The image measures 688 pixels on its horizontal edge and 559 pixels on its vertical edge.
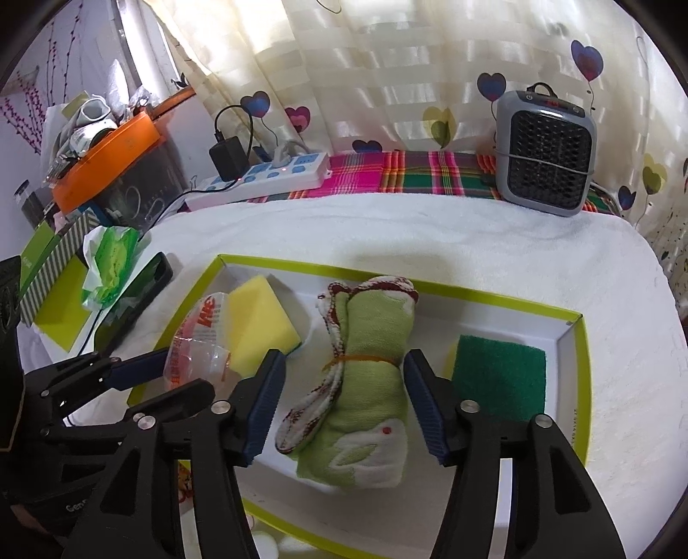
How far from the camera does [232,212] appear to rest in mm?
327

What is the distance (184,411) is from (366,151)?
41.4cm

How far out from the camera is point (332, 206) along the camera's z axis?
289 mm

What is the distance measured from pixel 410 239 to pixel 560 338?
151mm

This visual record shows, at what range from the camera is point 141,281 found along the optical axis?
0.850 ft

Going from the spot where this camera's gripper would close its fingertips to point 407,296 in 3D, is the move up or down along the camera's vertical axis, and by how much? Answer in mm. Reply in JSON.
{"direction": "up", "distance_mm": 32}

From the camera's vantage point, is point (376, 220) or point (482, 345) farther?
point (376, 220)

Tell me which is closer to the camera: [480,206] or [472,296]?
[472,296]

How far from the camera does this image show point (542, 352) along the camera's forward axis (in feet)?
0.360

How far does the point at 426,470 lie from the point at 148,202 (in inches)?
24.09

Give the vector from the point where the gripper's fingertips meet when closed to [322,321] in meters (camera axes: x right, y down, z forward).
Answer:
(-0.015, -0.013, 0.054)

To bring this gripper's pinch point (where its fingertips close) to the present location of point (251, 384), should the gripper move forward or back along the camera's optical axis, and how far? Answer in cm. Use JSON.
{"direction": "back", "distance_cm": 3.9}

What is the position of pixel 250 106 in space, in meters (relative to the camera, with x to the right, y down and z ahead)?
(-0.139, -0.275, 0.313)

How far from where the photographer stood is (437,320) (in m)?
0.164

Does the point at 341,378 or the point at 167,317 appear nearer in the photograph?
the point at 341,378

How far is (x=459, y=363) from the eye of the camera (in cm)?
11.9

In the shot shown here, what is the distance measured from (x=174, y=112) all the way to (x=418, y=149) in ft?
1.588

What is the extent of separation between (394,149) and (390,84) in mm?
110

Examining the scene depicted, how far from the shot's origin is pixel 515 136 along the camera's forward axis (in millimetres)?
188

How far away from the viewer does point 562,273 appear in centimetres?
16.8

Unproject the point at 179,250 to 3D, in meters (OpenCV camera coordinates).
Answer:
(-0.213, -0.050, 0.296)

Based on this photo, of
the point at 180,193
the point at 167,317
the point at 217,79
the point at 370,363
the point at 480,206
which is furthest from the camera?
the point at 180,193

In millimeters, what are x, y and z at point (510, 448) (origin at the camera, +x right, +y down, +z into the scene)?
(53, 51, 59)

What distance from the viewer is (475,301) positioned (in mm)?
140

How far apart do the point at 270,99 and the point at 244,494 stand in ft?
1.517

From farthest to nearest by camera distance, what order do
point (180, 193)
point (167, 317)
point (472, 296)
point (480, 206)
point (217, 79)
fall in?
point (180, 193) > point (217, 79) > point (480, 206) > point (167, 317) > point (472, 296)

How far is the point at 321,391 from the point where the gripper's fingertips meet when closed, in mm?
21
